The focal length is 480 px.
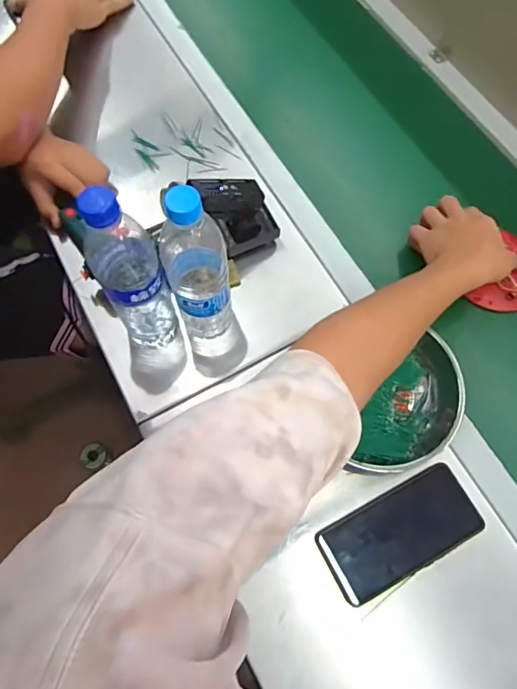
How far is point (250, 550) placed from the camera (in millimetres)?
262

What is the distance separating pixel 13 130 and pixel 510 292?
0.658m

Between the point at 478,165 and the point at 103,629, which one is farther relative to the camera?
the point at 478,165

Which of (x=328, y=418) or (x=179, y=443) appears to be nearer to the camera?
(x=179, y=443)

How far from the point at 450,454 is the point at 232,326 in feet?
0.975

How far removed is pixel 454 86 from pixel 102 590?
0.864 m

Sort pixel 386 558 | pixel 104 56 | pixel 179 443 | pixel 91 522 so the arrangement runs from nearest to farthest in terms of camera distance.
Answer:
pixel 91 522
pixel 179 443
pixel 386 558
pixel 104 56

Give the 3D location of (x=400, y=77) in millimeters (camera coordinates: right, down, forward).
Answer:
(309, -580, 1031)

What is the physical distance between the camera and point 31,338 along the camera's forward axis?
85.2 centimetres

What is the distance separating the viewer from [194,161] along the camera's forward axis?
0.687m

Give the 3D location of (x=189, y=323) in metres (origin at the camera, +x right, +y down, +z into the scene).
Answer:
(-0.085, -0.026, 0.593)

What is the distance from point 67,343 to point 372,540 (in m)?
0.568

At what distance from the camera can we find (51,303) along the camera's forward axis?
0.845 m

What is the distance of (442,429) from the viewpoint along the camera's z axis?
53.3 cm

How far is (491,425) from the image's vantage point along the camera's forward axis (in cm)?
90.1

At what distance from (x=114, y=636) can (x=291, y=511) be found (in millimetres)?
127

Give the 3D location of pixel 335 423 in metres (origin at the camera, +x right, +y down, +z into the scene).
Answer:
(0.056, 0.058, 0.348)

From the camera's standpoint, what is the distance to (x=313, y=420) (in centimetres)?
33.2

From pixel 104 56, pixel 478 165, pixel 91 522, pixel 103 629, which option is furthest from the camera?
pixel 478 165

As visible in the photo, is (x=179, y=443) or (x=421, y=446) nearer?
(x=179, y=443)

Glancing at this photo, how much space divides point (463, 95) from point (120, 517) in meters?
0.828

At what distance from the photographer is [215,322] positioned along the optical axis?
22.98 inches

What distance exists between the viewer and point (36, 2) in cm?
68.0
